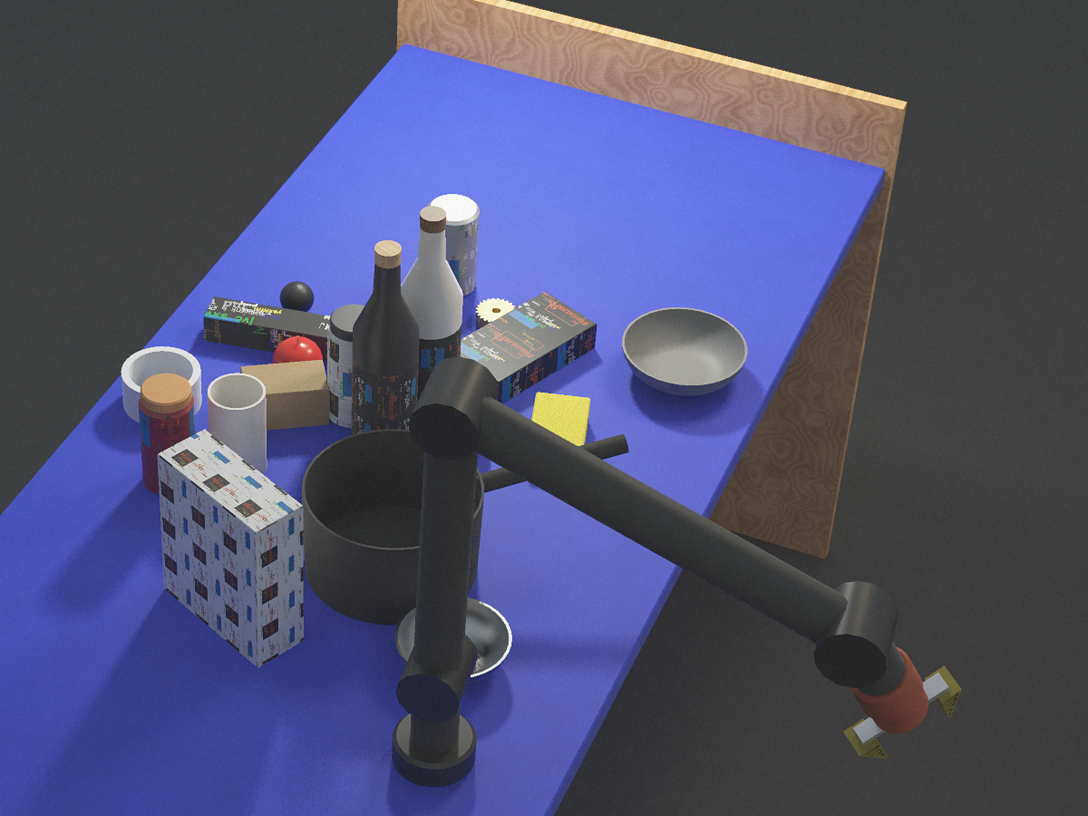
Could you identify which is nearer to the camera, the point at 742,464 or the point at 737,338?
the point at 737,338

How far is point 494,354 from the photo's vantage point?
3117 millimetres

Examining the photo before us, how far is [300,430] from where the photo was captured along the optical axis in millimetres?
3048

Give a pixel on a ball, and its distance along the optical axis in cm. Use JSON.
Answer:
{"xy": [296, 296], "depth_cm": 318.9}

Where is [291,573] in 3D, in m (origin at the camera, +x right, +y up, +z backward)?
(-0.266, -0.174, -2.697)

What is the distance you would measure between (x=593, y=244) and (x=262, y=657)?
0.878 metres

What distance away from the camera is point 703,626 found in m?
3.882

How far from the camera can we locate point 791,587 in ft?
7.562

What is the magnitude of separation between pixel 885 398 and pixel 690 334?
1.195 metres

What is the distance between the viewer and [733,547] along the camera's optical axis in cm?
231.2

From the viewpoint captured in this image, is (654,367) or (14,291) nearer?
(654,367)

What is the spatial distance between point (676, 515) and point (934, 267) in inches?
95.02

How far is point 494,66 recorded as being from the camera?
145.43 inches

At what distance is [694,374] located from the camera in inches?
124.70

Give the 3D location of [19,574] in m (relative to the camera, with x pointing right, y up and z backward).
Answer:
(-0.580, -0.184, -2.831)

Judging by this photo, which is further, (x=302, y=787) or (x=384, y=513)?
(x=384, y=513)

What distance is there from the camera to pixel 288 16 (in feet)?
16.961

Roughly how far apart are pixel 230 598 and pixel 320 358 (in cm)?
46.3
